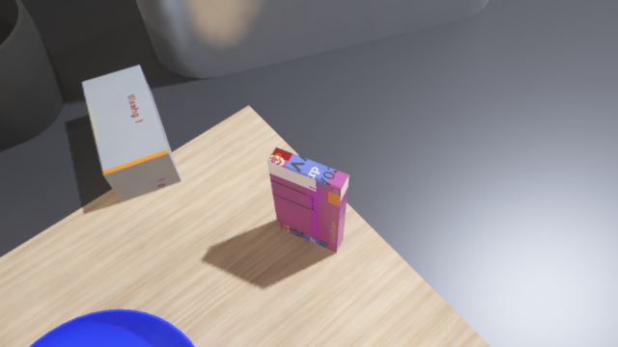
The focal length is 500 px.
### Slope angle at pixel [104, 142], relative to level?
approx. 0°

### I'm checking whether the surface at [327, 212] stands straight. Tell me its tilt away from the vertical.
approx. 0°

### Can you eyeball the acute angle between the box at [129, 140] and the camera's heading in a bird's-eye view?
approx. 21°

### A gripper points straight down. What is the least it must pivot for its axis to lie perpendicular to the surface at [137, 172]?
approx. 90°

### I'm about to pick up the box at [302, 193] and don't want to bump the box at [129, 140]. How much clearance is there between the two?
approx. 74 mm

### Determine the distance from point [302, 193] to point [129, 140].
approx. 122 mm

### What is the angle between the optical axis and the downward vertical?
approx. 33°

